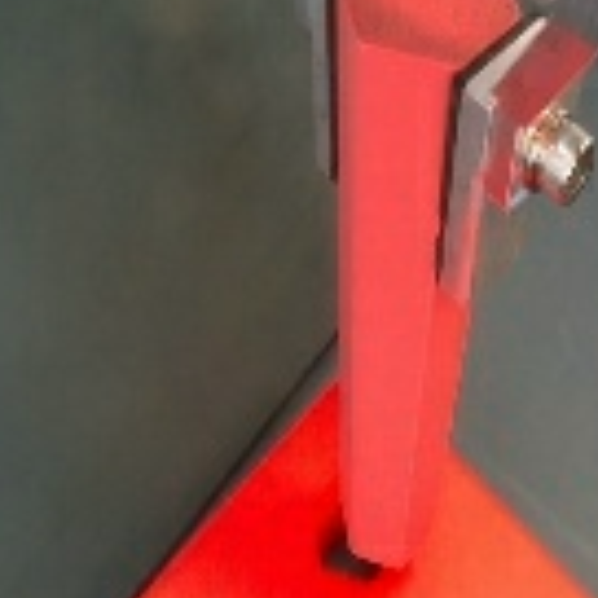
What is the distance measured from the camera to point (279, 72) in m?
0.332

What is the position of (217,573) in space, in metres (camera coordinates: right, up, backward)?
(-0.029, -0.076, -0.253)

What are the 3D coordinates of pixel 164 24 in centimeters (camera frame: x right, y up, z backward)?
(-5.6, 8.7, -30.2)

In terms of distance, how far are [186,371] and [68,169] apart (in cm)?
7.8

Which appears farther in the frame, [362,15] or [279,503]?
[279,503]

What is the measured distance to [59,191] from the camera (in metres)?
0.279

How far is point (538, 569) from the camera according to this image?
24.5 centimetres

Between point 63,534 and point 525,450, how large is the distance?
0.207 m

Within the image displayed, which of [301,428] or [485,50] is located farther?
[301,428]

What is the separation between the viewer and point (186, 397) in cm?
30.6

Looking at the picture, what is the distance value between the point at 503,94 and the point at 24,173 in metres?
0.213

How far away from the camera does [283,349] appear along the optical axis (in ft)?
1.090

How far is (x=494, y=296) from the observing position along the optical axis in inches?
14.36

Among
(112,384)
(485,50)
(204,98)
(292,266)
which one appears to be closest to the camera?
(485,50)

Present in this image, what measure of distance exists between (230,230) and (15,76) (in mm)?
97

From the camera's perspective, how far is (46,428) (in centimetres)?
27.5

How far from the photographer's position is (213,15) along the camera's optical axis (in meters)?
0.314

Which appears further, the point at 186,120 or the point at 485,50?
the point at 186,120

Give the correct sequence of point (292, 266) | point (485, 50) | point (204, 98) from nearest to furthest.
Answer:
point (485, 50), point (204, 98), point (292, 266)

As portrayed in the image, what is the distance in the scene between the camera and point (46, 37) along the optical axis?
277mm

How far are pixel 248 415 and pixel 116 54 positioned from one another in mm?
129

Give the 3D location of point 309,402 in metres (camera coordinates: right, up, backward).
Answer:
(0.006, -0.038, -0.340)

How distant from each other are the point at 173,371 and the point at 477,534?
138 mm
